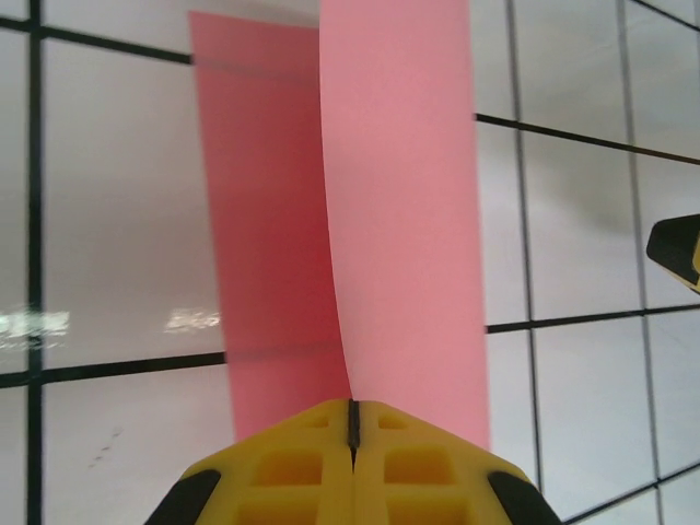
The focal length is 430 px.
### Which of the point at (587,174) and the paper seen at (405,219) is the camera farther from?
The point at (587,174) is farther.

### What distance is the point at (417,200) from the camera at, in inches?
Its depth is about 7.2 inches.

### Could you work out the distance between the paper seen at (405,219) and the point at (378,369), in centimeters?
Just about 6.1 centimeters.

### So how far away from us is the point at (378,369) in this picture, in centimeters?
Around 16.6 centimeters.

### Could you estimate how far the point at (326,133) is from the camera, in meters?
Close to 0.164 meters.

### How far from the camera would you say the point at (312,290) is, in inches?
Somewhere near 6.3 inches.

